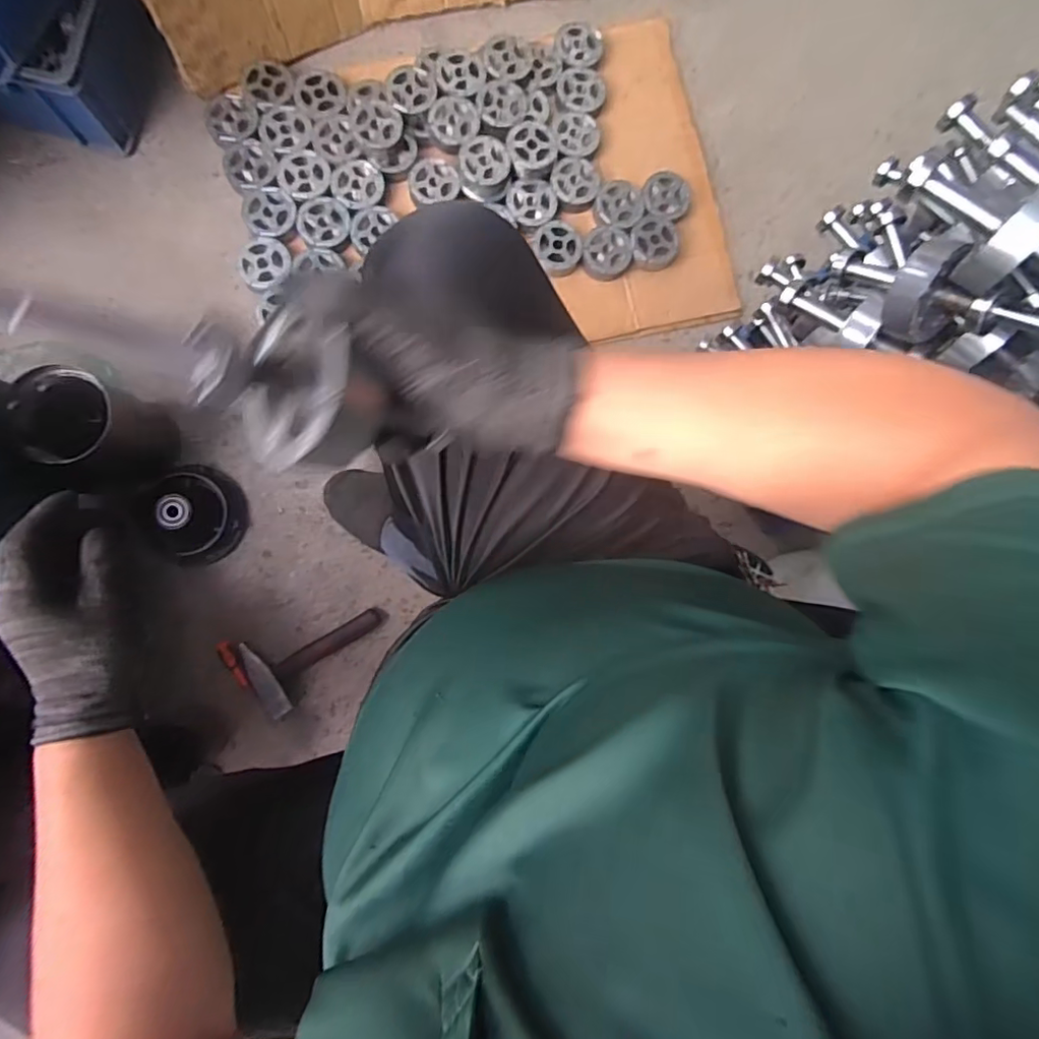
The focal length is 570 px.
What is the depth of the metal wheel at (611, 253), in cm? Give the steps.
Edge pixels: (607, 225), (607, 280)
Physical span parallel to the image plane: about 8.8 cm
Span in pixels = 280 - 225 = 55 px
Distance from the camera = focal length * physical span / span in pixels = 570 * 8.8 / 55 = 91.2 cm
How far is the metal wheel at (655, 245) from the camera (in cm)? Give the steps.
Edge pixels: (655, 214), (655, 271)
Physical span parallel to the image plane: about 9.2 cm
Span in pixels = 271 - 214 = 57 px
Distance from the camera = focal length * physical span / span in pixels = 570 * 9.2 / 57 = 92.0 cm
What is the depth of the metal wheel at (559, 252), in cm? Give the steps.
Edge pixels: (543, 224), (574, 270)
Physical span parallel to the image plane: about 8.7 cm
Span in pixels = sqrt((574 - 543)^2 + (270 - 224)^2) = 55 px
Distance from the camera = focal length * physical span / span in pixels = 570 * 8.7 / 55 = 90.2 cm
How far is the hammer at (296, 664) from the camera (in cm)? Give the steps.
Edge pixels: (266, 714), (377, 607)
Physical span parallel to the image plane: about 22.6 cm
Span in pixels = sqrt((377 - 266)^2 + (714 - 607)^2) = 154 px
Distance from the camera = focal length * physical span / span in pixels = 570 * 22.6 / 154 = 83.6 cm
